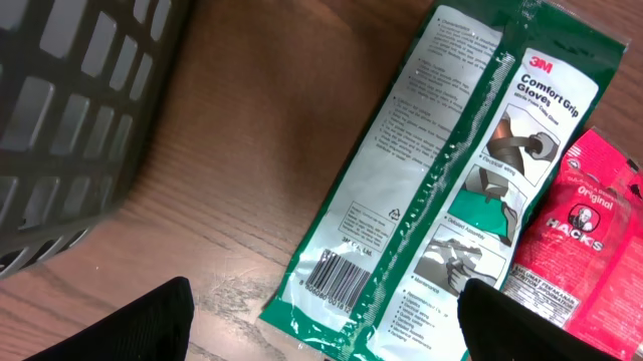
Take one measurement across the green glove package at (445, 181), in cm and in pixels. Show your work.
Actual span ≈ 12.7 cm
Edges: (363, 136), (524, 225)
Apparent span = √((524 - 363)² + (225 - 136)²) = 184 px
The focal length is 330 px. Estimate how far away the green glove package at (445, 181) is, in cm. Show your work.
Distance = focal length × actual span / apparent span = 330 × 12.7 / 184 = 22.8 cm
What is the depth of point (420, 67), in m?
0.228
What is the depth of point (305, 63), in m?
0.235
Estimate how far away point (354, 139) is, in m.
0.236
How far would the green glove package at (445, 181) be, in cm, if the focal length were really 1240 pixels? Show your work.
Distance = focal length × actual span / apparent span = 1240 × 12.7 / 184 = 85.6 cm
